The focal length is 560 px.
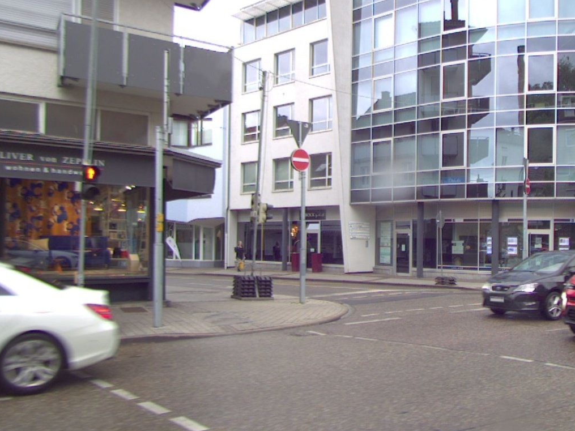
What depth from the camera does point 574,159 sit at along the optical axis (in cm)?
2261

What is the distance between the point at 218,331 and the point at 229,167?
26150 mm

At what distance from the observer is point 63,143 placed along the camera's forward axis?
10431mm

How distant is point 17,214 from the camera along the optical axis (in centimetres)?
1461

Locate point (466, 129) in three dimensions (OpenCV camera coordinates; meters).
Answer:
(8.07, -3.72, 24.49)

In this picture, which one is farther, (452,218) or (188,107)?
(452,218)

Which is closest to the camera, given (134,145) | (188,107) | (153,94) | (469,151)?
(134,145)

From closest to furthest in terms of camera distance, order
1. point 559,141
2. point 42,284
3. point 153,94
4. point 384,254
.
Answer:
1. point 42,284
2. point 153,94
3. point 559,141
4. point 384,254

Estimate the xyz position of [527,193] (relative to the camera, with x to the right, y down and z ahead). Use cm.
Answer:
(1028, -91, 2299)

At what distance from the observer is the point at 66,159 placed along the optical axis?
10.5 meters

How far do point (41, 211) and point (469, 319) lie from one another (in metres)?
11.0

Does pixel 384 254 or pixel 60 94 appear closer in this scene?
pixel 60 94

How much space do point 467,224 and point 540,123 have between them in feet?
20.5

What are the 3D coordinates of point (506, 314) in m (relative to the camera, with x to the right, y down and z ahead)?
(4.75, 2.06, 11.63)

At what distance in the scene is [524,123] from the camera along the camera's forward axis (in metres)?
23.1

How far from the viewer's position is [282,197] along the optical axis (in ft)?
106

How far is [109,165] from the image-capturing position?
10.8 meters

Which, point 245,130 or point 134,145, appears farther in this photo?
point 245,130

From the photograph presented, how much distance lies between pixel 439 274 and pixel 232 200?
16568 millimetres

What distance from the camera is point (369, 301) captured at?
50.6 ft

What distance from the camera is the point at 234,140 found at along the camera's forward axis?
1409 inches

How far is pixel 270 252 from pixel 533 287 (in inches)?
1005

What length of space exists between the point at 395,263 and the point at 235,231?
12.2 m
